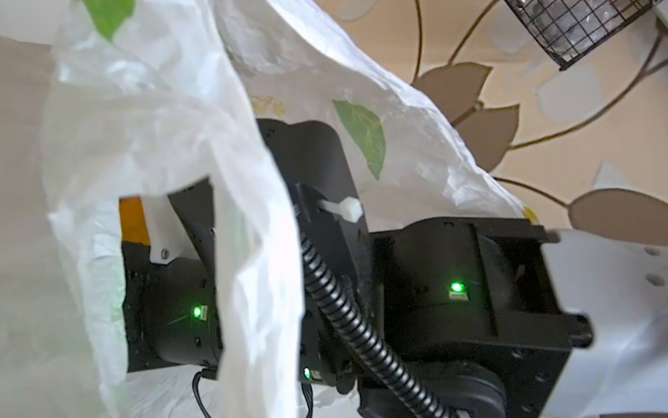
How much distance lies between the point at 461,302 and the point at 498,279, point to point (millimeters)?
21 mm.

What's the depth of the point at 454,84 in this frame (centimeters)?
64 cm.

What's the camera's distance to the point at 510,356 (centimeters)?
18 cm.

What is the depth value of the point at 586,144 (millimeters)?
594 mm.

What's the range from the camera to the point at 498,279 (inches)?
8 in.

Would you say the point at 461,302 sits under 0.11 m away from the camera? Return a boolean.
False

